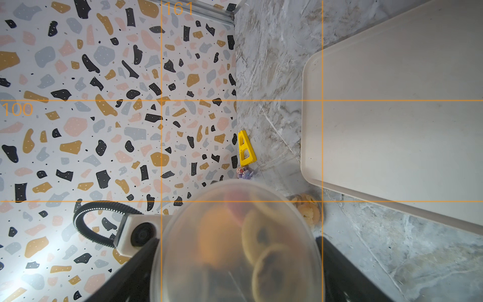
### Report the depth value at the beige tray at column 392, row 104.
around 263 mm

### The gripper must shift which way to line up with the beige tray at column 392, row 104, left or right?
right

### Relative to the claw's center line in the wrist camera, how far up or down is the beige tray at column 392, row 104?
30 mm up

